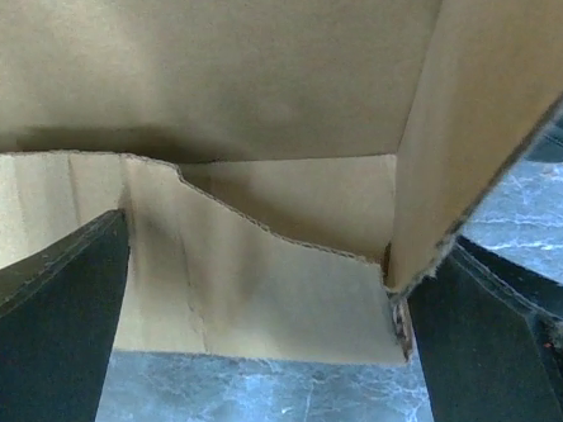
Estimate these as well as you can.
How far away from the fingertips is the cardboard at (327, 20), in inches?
2.4
